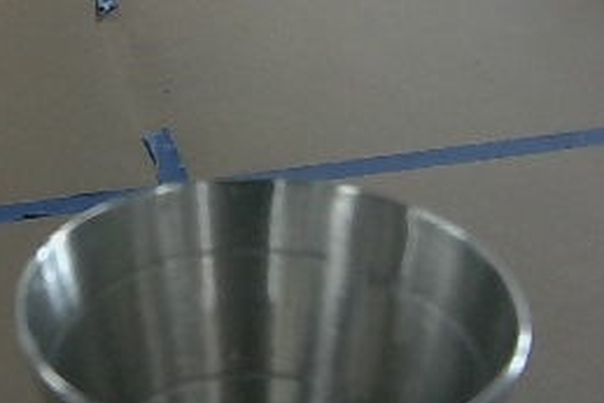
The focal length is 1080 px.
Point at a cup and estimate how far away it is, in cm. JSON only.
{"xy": [276, 364], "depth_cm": 20.8}
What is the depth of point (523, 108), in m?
0.398
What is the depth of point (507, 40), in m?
0.454
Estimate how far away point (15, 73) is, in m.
0.439
